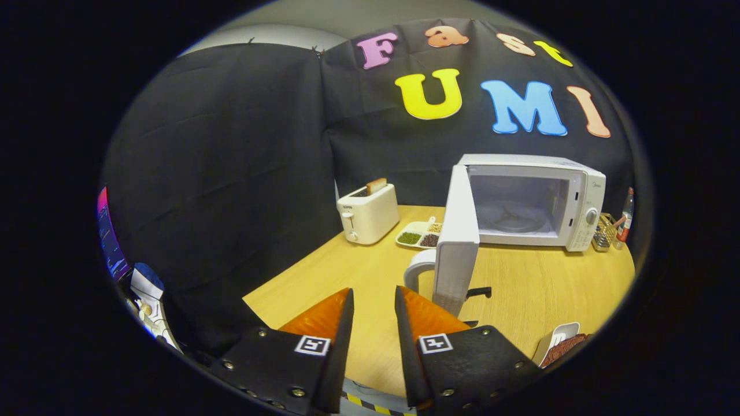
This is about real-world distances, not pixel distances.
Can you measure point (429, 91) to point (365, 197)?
25.1 inches.
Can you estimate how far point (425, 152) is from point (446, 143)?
4.2 inches.
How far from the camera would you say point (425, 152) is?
30.6 inches.
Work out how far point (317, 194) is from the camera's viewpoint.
36.0 inches.
